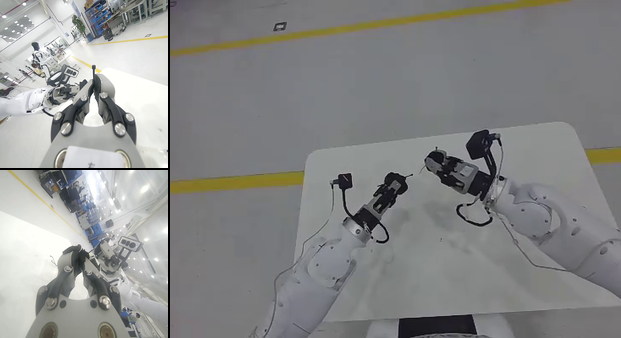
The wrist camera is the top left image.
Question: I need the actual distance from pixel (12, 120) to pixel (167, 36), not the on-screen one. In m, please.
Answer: About 5.183 m.

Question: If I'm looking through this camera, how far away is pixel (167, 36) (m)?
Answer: Its depth is about 1.218 m.

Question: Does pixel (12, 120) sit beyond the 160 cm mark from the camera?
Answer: Yes.

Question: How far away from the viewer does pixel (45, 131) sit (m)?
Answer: About 1.694 m from the camera.

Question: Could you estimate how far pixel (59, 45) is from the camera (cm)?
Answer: The depth is 648.2 cm.

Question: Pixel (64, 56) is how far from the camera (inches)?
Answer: Pixel (64, 56) sits about 109.9 in away.

